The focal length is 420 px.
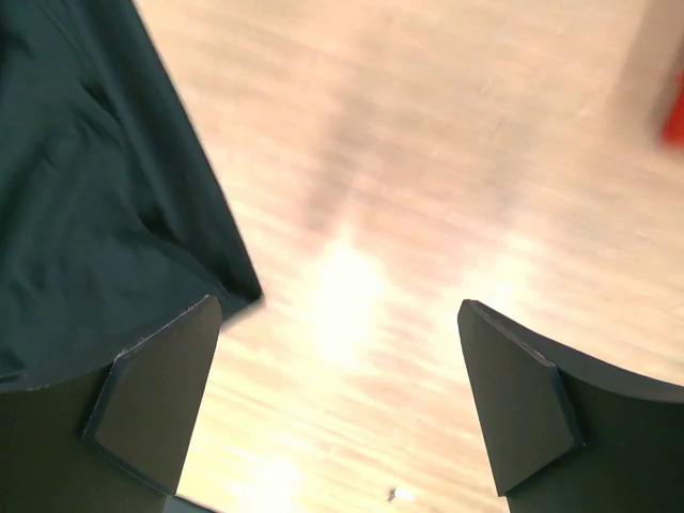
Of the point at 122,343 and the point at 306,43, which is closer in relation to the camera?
the point at 122,343

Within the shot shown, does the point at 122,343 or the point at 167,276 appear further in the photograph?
the point at 167,276

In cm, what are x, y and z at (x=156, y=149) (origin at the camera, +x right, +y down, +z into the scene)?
(-14.8, -8.5, 32.9)

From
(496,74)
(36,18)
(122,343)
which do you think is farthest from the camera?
(36,18)

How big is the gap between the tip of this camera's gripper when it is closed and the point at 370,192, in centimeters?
18.4

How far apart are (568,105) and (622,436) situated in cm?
29.1

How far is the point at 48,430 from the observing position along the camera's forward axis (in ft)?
0.213

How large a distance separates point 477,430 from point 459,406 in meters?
0.026

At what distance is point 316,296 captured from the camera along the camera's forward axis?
34.0 centimetres

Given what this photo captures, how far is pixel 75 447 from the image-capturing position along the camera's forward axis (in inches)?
2.81

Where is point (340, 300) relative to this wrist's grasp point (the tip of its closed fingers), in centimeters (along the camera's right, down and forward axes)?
(0.0, 1.8, 18.9)

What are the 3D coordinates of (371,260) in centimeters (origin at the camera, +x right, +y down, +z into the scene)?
(2.2, 0.3, 33.0)

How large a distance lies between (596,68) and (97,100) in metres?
0.374

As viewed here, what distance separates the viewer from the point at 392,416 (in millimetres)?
353

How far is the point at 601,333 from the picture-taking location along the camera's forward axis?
0.320m

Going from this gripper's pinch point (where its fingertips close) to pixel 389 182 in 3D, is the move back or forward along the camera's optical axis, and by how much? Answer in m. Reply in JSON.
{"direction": "forward", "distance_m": 0.167}

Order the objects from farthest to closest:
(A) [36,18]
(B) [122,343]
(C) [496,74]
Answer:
1. (A) [36,18]
2. (C) [496,74]
3. (B) [122,343]

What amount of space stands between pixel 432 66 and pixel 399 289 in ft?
0.545

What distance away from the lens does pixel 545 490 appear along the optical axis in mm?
87

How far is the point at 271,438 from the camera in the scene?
1.216 ft

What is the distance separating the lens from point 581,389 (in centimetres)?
7.2

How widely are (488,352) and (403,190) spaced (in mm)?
213

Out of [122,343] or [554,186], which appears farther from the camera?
[554,186]

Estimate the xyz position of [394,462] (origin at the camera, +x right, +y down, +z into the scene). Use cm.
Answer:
(4.5, 17.9, 36.1)

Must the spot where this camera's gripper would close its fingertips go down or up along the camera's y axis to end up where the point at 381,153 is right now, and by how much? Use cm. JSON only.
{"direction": "up", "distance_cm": 9.5}

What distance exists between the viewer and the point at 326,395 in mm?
356

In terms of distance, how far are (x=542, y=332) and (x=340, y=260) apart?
168mm
